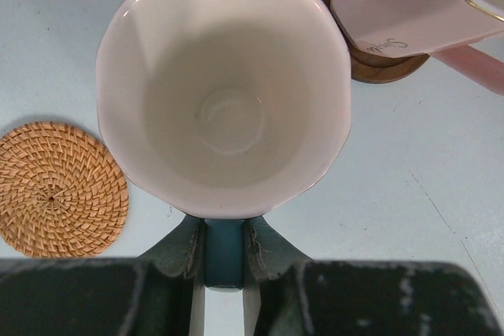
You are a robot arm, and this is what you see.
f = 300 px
The along-axis distance from the fingertips to the empty woven coaster at <52, 190> works out to 5 cm.
To center on the empty woven coaster at <52, 190>, the arm must translate left.
